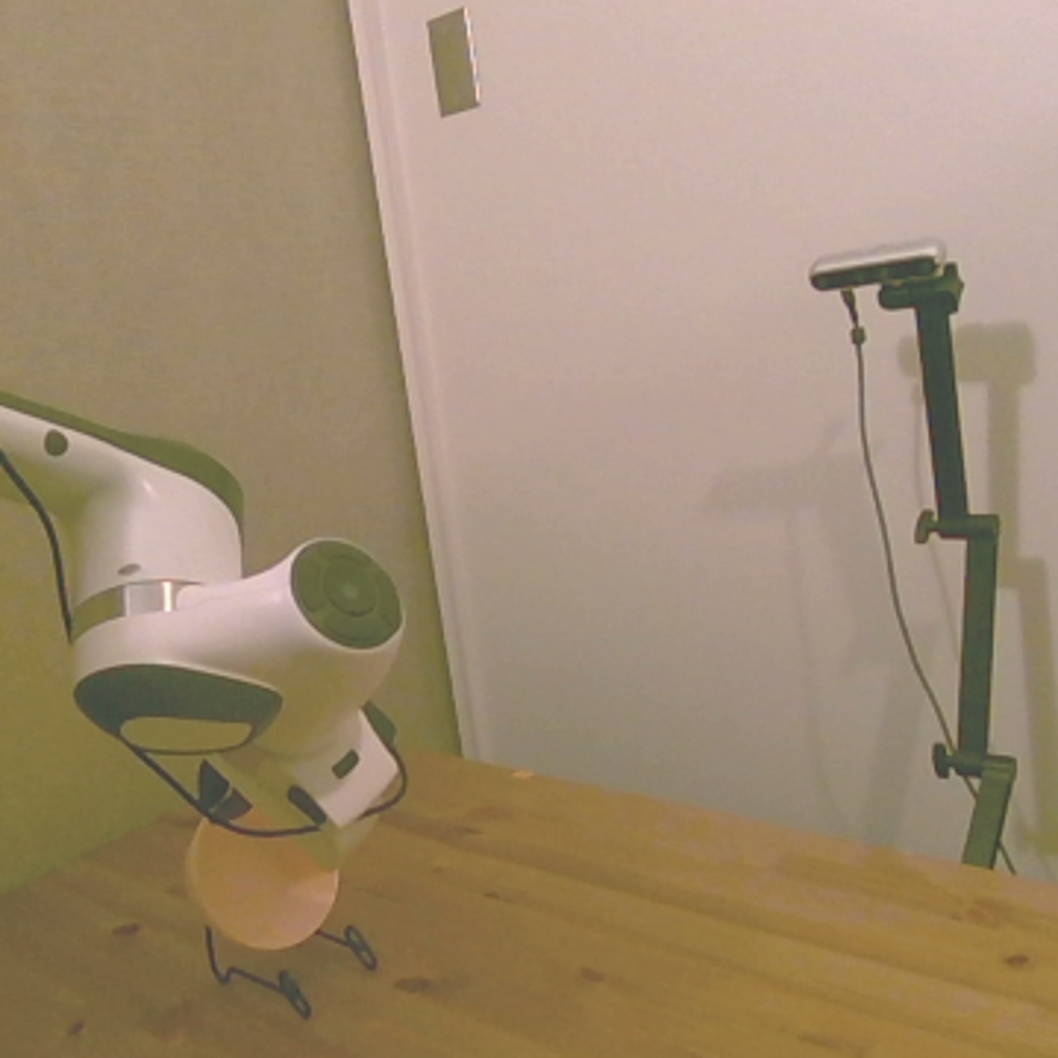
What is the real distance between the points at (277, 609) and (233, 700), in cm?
5.6
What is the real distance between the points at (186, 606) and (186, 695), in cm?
4.7
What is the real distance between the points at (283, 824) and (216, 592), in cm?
24.1
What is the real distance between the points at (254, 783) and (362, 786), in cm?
9.4
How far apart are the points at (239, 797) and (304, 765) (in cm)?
13.5
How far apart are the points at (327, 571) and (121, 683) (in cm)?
12.2
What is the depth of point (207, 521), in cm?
65.3
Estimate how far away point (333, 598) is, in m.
0.62
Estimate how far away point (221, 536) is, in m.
0.66
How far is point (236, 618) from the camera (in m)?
0.61
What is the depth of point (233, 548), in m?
0.67
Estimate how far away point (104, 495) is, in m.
0.64
